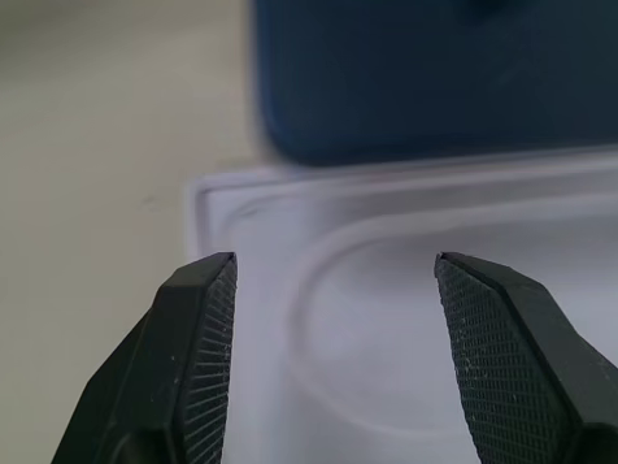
> what depth is the spot at [460, 300] at
9.0 cm or so.
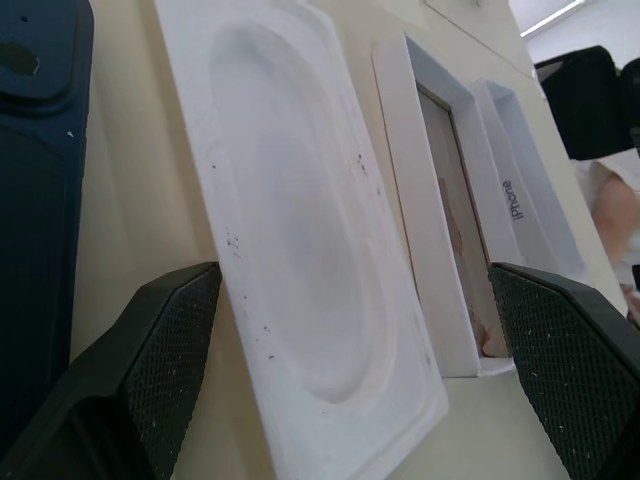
> what depth is the spot at [301, 202] at
14.0 cm or so.
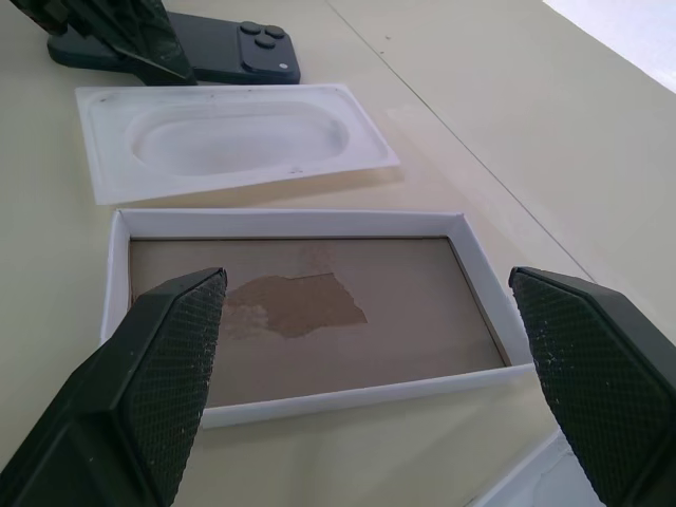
> what depth is the spot at [534, 354] at
9.0 cm or so.
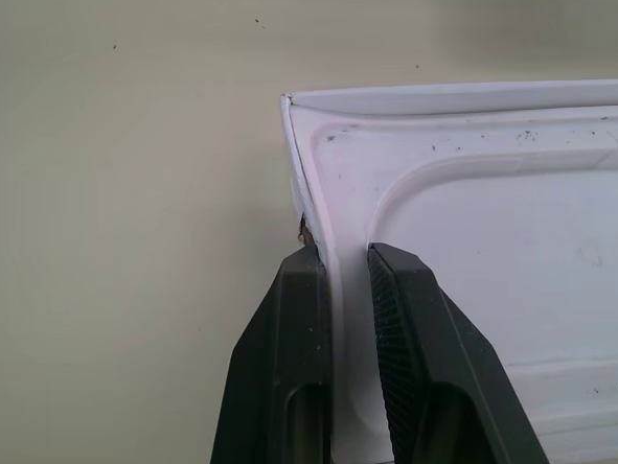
> what depth is the spot at [506, 204] at
11.5 cm or so.
